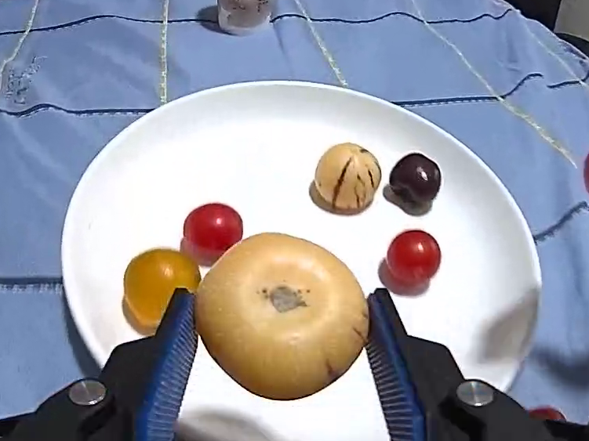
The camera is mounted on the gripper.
Which way should the gripper drift, left or right, to steer clear of the white plate at [161, 168]?
Right.
Starting at the middle of the photo, does the path to the white plate at [161, 168] head towards or away from the right border?
Away from.
